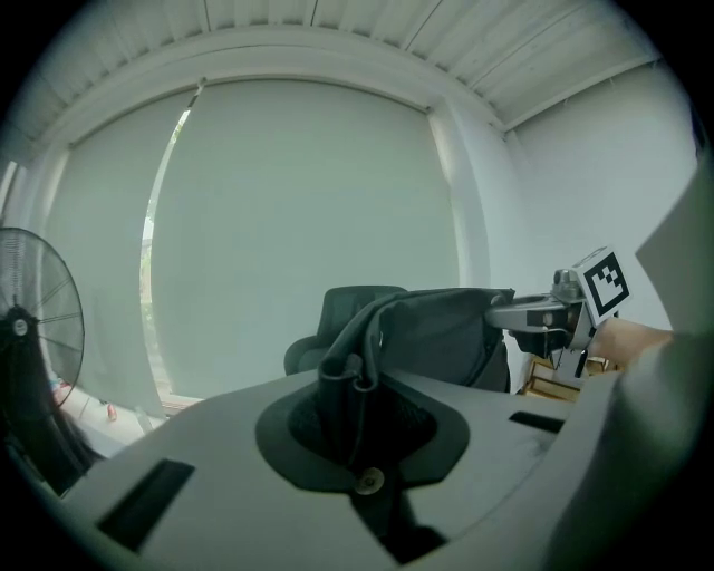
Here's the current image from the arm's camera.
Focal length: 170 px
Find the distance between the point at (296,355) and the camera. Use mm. About 461 millimeters from the camera.
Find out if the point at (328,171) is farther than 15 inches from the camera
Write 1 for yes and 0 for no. 1
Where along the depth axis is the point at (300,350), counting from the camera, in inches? I'd say 18.5 inches.
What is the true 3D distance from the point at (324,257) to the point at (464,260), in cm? Estimated: 93.4 centimeters.
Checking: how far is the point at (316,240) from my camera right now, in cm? That's 78.5 centimeters.
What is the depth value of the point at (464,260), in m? I'd estimate 1.043 meters.
